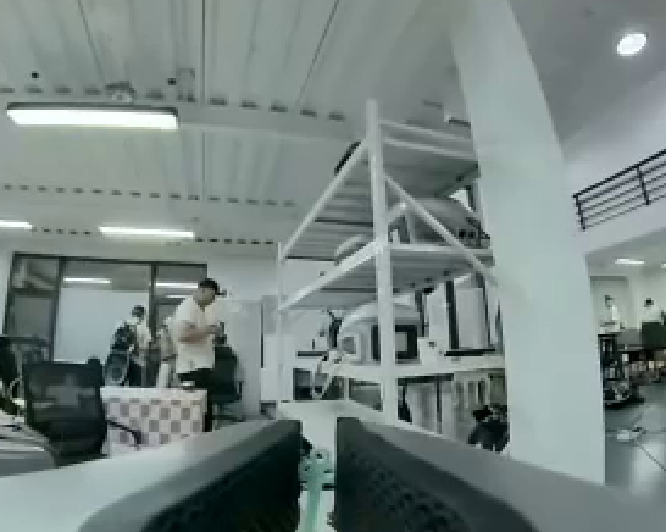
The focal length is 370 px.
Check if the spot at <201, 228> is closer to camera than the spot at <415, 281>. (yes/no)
No.
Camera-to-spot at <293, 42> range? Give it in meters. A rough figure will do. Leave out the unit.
2.0
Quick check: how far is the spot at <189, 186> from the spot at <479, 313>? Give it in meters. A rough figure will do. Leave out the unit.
5.5
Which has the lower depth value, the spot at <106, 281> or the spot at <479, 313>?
spot at <106, 281>
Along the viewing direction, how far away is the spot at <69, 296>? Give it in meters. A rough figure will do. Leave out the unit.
4.7
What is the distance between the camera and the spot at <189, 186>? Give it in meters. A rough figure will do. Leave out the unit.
3.8
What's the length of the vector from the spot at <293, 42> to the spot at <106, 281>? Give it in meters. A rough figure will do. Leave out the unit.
4.5
